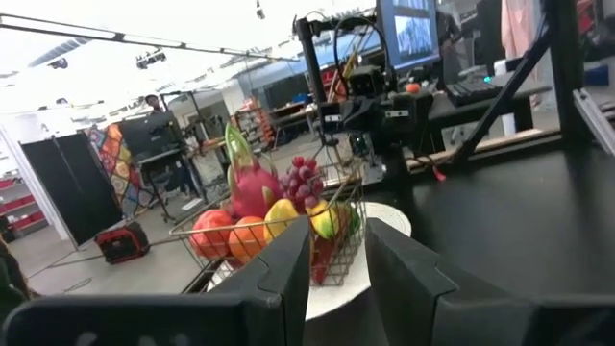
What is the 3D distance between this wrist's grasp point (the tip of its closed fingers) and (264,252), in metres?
0.039

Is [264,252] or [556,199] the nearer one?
[264,252]

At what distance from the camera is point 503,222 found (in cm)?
37.8

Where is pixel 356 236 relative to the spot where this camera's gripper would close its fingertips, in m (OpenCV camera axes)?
(0.055, 0.068, 0.336)

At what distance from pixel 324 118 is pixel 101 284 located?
11.256 feet

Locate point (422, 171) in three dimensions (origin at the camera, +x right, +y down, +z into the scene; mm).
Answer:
(215, -9, 597)

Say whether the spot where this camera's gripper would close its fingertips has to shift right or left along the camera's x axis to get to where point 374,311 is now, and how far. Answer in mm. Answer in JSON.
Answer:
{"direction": "right", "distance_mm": 57}

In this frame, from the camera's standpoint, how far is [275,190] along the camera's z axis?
426 mm

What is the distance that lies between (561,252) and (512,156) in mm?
263

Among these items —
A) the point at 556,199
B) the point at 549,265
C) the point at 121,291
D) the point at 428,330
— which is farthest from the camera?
the point at 121,291

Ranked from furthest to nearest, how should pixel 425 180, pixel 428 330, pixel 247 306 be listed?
pixel 425 180
pixel 428 330
pixel 247 306

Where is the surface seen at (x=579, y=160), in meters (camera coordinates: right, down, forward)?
(0.383, -0.021, 0.437)

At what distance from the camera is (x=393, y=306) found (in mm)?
79

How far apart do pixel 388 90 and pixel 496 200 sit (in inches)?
9.33

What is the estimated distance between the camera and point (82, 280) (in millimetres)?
3282

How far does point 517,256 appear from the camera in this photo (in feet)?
1.047

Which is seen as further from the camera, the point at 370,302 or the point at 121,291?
the point at 121,291

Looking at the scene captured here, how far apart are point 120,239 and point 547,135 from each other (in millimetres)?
3973

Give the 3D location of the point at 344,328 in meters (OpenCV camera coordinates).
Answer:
(0.035, 0.157, 0.319)

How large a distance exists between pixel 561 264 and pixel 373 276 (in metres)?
0.297

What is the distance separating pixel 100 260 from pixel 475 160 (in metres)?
4.328

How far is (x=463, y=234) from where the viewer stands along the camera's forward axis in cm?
38.4

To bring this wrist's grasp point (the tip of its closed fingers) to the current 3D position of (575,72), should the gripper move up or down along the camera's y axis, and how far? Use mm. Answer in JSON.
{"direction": "up", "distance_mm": 210}

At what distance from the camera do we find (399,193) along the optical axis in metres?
0.552

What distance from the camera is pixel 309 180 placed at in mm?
416

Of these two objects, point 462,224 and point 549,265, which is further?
point 462,224

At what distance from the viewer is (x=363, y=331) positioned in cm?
30.6
